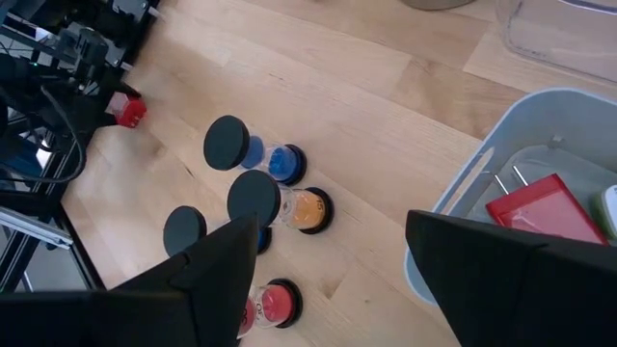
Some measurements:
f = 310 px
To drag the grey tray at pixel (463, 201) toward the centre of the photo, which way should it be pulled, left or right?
left
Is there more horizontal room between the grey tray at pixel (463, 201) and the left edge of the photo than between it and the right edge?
yes
